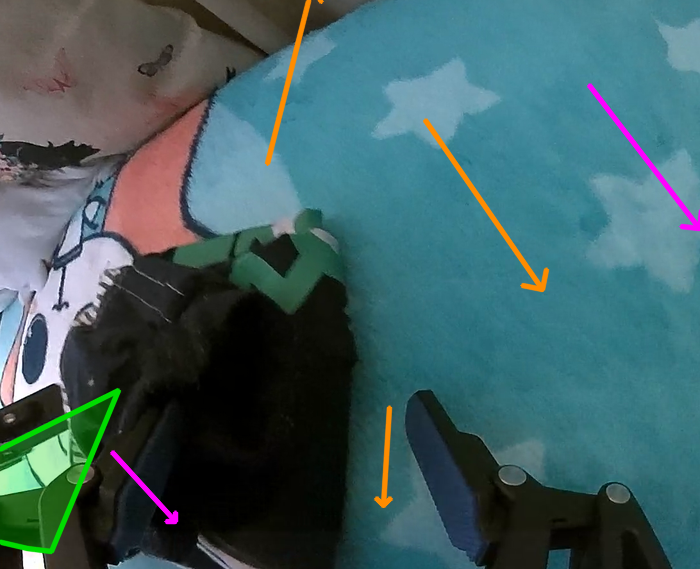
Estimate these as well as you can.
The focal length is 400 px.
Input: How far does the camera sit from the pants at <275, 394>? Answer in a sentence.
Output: The distance from the camera to the pants at <275, 394> is 4.7in.
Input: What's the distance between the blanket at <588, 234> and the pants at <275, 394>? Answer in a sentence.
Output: The blanket at <588, 234> and the pants at <275, 394> are 4.6in apart.
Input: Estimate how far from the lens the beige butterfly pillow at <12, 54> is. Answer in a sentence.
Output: The depth of the beige butterfly pillow at <12, 54> is 5.9in.
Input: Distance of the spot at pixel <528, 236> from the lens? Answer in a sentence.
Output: The camera sees the spot at pixel <528, 236> at a depth of 5.1in.
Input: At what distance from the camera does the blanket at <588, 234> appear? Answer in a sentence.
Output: The camera is separated from the blanket at <588, 234> by 4.6in.
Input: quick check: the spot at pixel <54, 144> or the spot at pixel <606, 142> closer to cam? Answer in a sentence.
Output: Between the spot at pixel <606, 142> and the spot at pixel <54, 144>, the nearer to the camera turns out to be the spot at pixel <606, 142>.
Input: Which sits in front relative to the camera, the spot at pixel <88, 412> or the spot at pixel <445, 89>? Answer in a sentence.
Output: In the comparison between the spot at pixel <88, 412> and the spot at pixel <445, 89>, the closer to the camera is the spot at pixel <88, 412>.
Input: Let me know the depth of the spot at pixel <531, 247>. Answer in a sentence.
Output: The spot at pixel <531, 247> is at a depth of 5.0in.
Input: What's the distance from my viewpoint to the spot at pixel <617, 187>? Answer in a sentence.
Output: The spot at pixel <617, 187> is at a depth of 4.5in.
